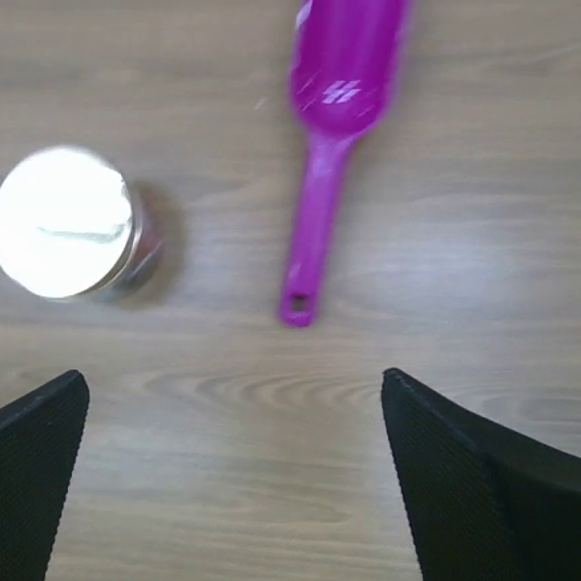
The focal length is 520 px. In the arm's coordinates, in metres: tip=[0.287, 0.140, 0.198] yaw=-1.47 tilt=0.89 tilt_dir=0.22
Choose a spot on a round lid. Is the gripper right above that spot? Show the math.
Round lid: at (60, 230)
Going straight down, the gripper lands at: (284, 347)
Gap right in the picture ≈ -0.116 m
Gap up in the picture ≈ 0.068 m
Picture right, in the arm's axes = (cos(yaw), sin(yaw)) = (cos(-1.47), sin(-1.47)) = (0.101, -0.995)
Picture up, in the arm's axes = (-sin(yaw), cos(yaw)) = (0.995, 0.101)
Move = gap right × picture right + gap up × picture up = -0.116 × (0.101, -0.995) + 0.068 × (0.995, 0.101) = (0.056, 0.122) m
Target = tip + move = (0.287, 0.140) + (0.056, 0.122) = (0.343, 0.262) m
Length of the move = √(0.056² + 0.122²) = 0.134 m
Lined up (within 0.02 m)? 0.134 ≥ 0.02, so no
